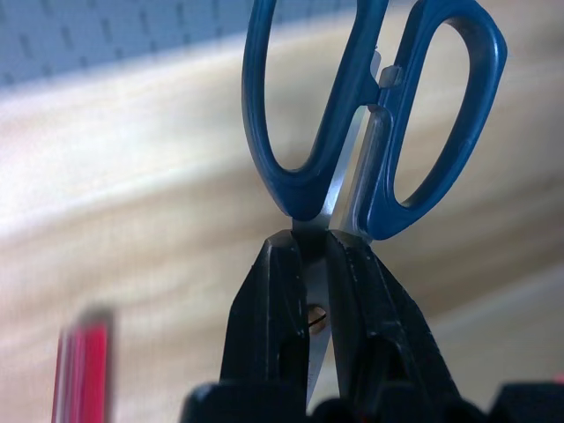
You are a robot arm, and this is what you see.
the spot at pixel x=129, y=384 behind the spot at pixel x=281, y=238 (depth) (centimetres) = 9.6
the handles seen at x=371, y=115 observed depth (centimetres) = 9.9
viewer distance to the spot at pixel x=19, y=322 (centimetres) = 19.5
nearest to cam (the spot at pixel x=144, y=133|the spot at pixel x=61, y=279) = spot at pixel x=61, y=279
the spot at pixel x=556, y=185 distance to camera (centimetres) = 22.9
